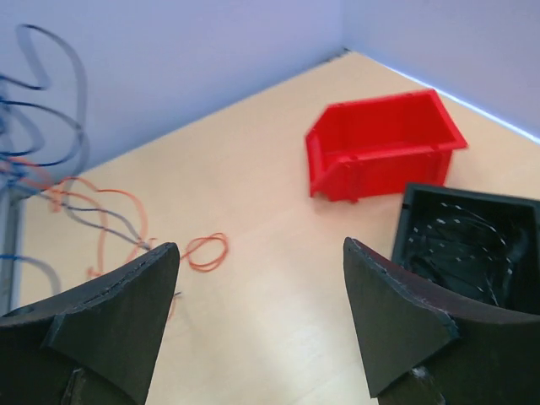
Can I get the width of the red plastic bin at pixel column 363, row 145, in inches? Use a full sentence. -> The physical width of the red plastic bin at pixel column 363, row 145 comes out to 5.1 inches.
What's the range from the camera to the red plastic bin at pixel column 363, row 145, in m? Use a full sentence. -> The estimated depth of the red plastic bin at pixel column 363, row 145 from the camera is 0.491 meters.
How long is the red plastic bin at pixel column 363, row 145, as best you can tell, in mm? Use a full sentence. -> The overall length of the red plastic bin at pixel column 363, row 145 works out to 186 millimeters.
